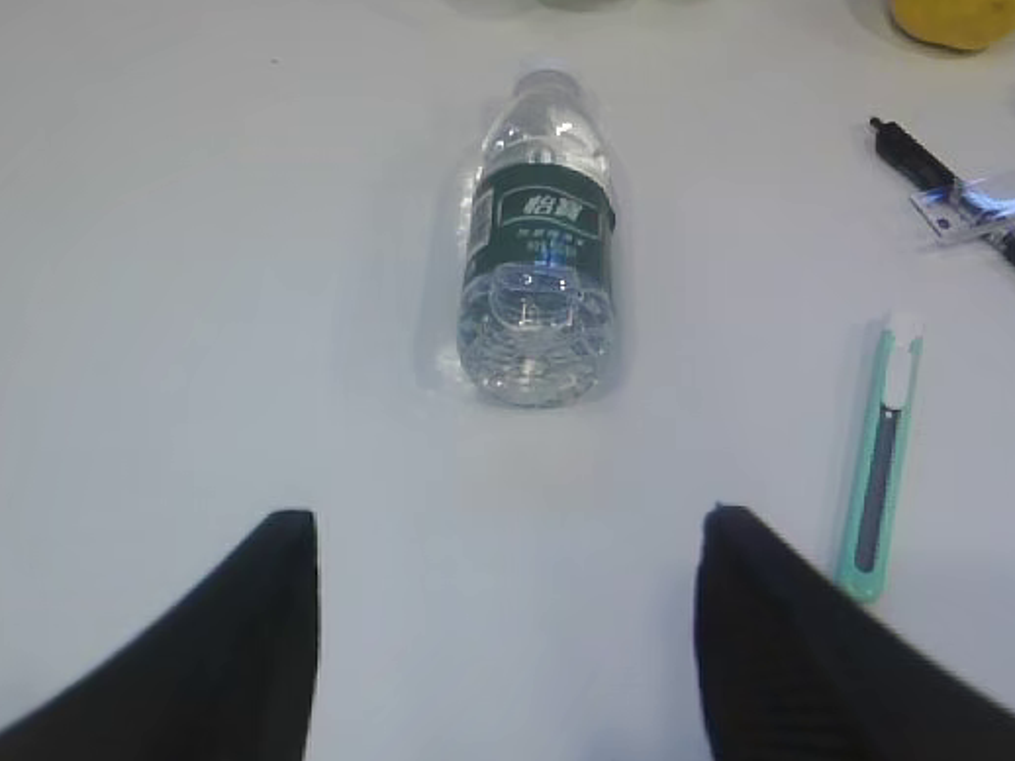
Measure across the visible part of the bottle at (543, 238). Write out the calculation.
True span ≈ 5.7 cm
Opposite edges: (469, 238), (610, 238)
Span in pixels = 610 - 469 = 141 px
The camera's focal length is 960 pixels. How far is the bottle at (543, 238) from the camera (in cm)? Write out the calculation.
Distance = focal length * true span / span in pixels = 960 * 5.7 / 141 = 38.8 cm
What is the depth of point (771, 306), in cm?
42.1
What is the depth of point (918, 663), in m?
0.08
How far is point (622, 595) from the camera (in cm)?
34.5
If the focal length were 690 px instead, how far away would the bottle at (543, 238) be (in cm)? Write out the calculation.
Distance = focal length * true span / span in pixels = 690 * 5.7 / 141 = 27.9 cm
